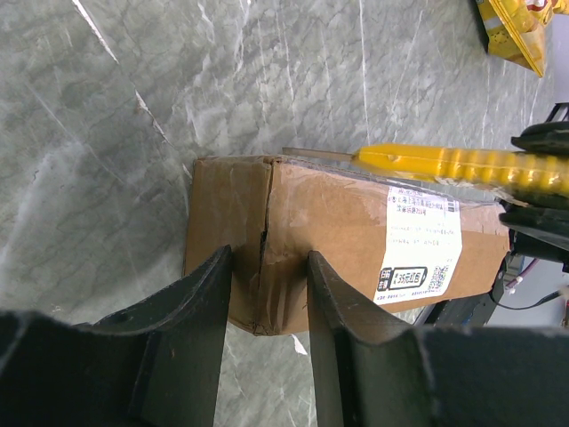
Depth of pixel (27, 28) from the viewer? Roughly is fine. 13 centimetres
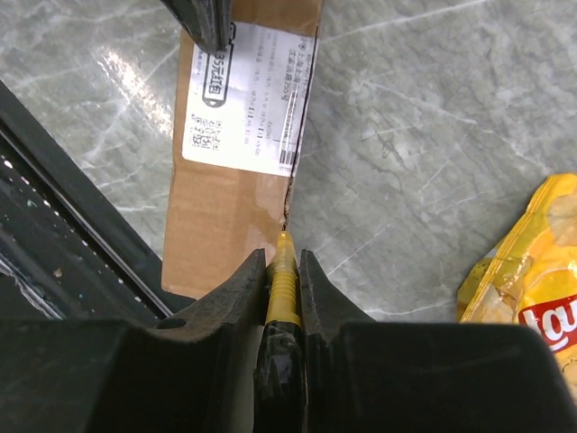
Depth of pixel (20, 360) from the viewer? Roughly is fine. 3 centimetres
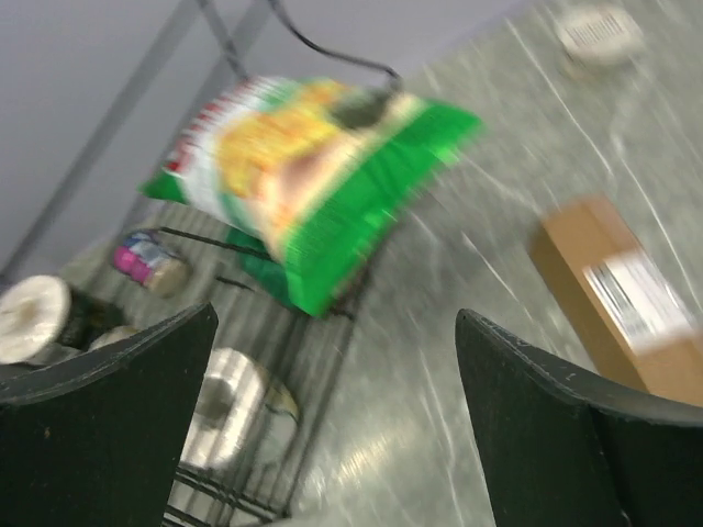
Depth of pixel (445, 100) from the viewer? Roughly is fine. 62 centimetres
